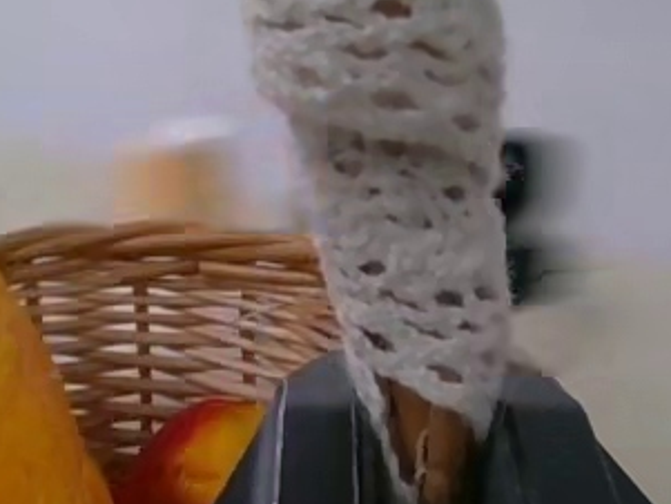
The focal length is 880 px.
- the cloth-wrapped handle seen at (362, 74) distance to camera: 6.6 cm
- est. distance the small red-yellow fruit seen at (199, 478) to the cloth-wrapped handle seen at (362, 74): 18.6 cm
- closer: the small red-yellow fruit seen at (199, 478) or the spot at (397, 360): the spot at (397, 360)
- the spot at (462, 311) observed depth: 6.9 cm
